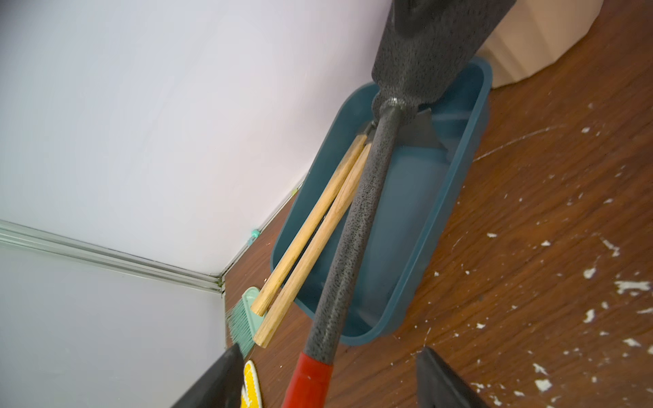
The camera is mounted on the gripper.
* **pixel [333, 182] camera distance (cm):** 39.1
* **direct distance pixel [83, 191]–pixel [156, 87] (cm):** 24.7
* **pixel [156, 87] depth value (cm):** 38.3
* **viewer distance to pixel [183, 237] (cm):** 58.1
* **pixel [61, 63] camera depth (cm):** 33.1
* **pixel [83, 191]/pixel [501, 221] farther from lens:** pixel [83, 191]
* **pixel [176, 109] camera depth (cm):** 41.1
* **distance pixel [176, 109] to pixel [333, 182] (cm):** 30.9
